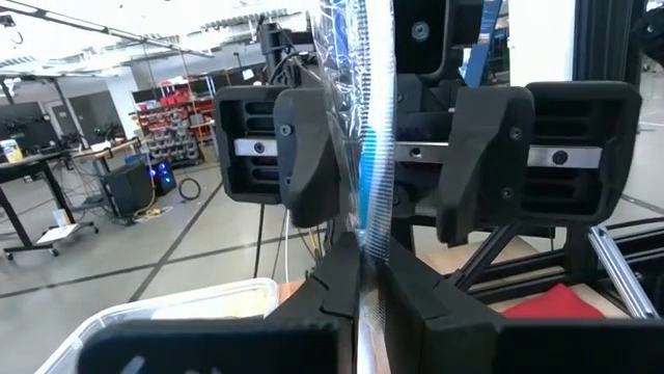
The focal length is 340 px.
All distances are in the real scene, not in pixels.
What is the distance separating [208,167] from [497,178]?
5.328m

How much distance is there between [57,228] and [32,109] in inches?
47.17

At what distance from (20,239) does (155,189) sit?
137.8 centimetres

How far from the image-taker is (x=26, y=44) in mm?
3927

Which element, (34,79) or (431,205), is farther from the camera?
(34,79)

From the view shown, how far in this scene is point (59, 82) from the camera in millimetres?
4269

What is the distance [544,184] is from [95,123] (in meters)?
5.356

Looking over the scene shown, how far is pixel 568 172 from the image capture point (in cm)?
15.4

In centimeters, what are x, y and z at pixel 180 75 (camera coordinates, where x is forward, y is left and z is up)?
(487.3, 226.1, 167.4)

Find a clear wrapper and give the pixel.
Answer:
(370, 156)

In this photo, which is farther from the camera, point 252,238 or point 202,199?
point 202,199

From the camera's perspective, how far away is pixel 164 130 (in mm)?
4754

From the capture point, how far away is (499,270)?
56.6 centimetres

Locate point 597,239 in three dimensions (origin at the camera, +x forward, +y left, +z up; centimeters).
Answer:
(49.5, -39.0, -7.3)

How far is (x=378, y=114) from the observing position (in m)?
0.081

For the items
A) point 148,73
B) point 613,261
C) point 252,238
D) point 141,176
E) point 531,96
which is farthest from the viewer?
point 148,73

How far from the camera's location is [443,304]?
0.207 feet

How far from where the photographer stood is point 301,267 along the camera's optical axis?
2.359m
